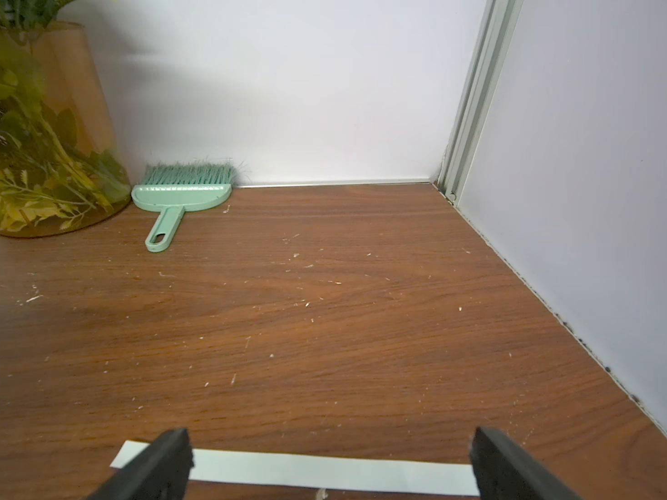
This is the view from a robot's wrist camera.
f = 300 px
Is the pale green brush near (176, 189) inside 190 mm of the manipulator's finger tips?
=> nope
